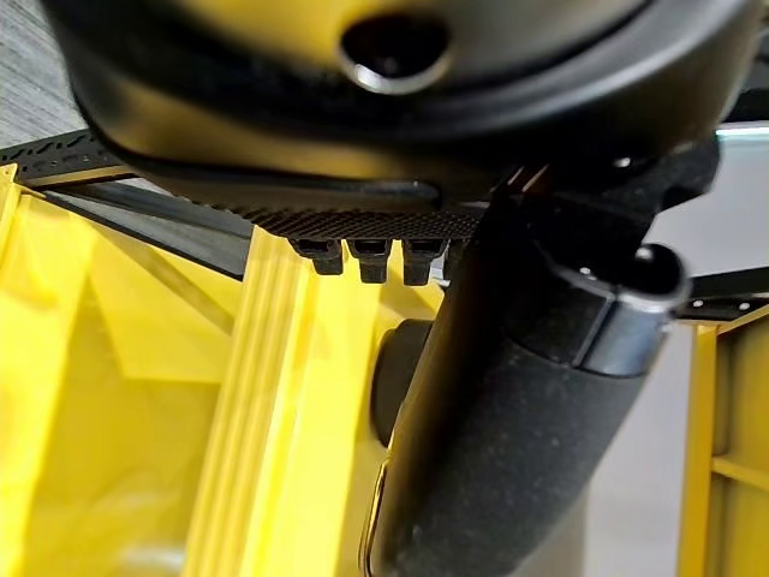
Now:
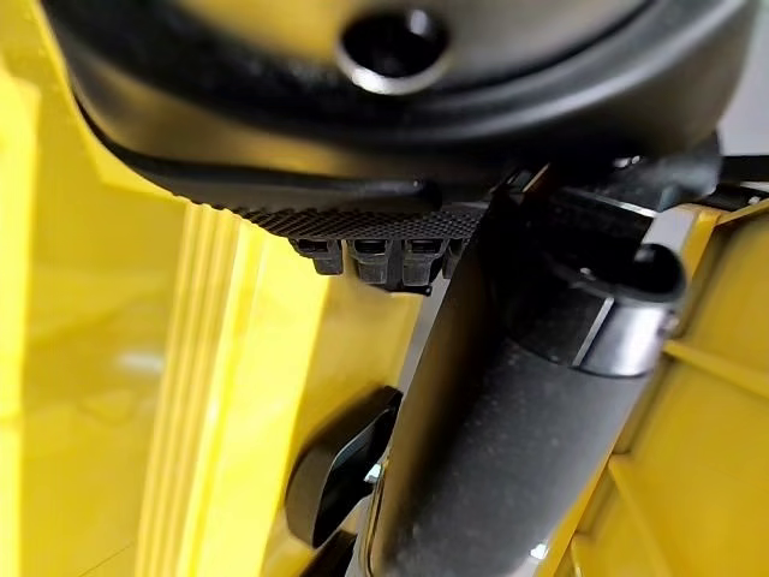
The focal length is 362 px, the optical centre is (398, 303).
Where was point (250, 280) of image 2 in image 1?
[277, 487]
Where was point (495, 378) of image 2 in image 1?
on the gripper
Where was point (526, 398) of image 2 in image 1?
on the gripper
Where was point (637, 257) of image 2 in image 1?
on the gripper
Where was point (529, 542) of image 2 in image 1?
on the gripper
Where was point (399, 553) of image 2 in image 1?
on the gripper
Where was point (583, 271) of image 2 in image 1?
on the gripper
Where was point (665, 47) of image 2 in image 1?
on the gripper
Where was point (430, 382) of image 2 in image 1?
on the gripper
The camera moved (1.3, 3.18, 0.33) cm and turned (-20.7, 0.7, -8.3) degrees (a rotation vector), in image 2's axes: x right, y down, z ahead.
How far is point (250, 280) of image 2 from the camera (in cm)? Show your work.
Same point in image 1: (277, 487)
Lens distortion: small
Corrected for the turn = (277, 487) rotated by (20.7, -0.7, 8.3) degrees = (270, 326)
Shift in y = 326 − 280 = 46 px
Pixels from centre = 326 − 303 = 23 px
Depth = (focal length × move down − pixels from centre × move ahead) / shift = (362 × 3.18 − 23 × 0.33) / 46 = (1151.16 − 7.59) / 46 = 1143.57 / 46 = 24.9 cm
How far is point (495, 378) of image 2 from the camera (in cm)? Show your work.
Same point in image 1: it moves with the camera, so can't triangulate
Estimated depth ≈ 6.6 cm
